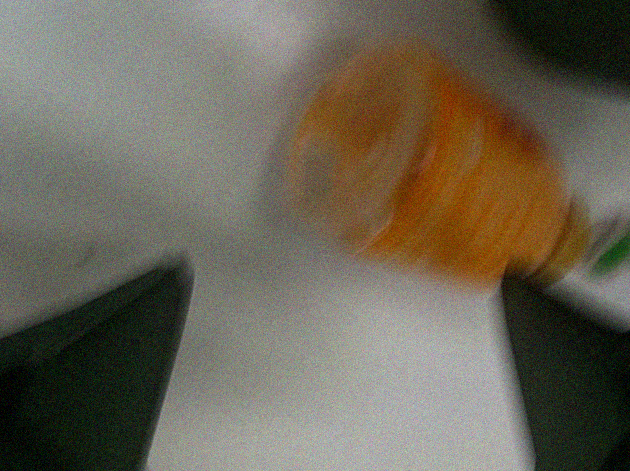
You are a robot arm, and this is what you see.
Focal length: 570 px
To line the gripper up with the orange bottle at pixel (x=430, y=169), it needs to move 23 mm to the right.
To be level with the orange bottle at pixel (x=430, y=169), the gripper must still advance 18 mm.
